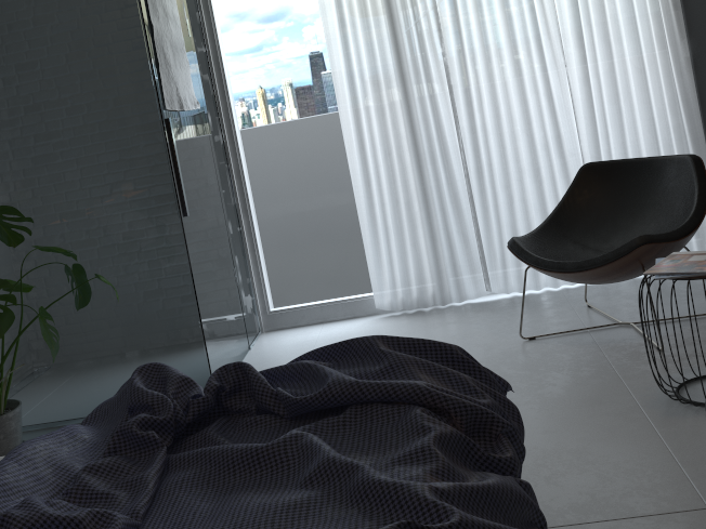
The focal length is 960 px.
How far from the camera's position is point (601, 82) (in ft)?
16.5

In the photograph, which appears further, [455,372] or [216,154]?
[216,154]

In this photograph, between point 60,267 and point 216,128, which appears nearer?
point 60,267

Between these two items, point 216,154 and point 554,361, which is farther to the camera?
point 216,154

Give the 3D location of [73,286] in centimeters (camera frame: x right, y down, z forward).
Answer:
(-117, 9, 397)

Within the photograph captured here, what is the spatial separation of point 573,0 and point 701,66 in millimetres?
710

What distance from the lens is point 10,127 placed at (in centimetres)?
413

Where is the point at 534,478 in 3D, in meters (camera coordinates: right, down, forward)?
(0.53, 0.62, 2.99)

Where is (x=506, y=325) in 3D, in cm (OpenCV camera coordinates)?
(73, 28, 471)

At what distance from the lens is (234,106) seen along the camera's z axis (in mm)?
5295

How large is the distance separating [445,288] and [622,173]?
3.88 ft

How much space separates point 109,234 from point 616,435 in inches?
88.5

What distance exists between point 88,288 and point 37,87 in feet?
3.13

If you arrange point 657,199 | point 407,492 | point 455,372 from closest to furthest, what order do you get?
1. point 407,492
2. point 455,372
3. point 657,199

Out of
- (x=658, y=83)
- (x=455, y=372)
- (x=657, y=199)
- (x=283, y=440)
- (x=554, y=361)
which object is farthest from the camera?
(x=658, y=83)

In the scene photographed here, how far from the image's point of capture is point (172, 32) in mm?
4441

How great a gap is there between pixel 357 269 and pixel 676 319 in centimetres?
177

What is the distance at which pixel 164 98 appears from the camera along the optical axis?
4.14 m

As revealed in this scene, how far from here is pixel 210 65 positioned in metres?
5.18

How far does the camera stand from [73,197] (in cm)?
417

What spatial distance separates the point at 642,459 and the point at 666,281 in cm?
218

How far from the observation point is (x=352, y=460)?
68.9 inches

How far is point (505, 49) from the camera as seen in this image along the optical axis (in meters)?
5.05
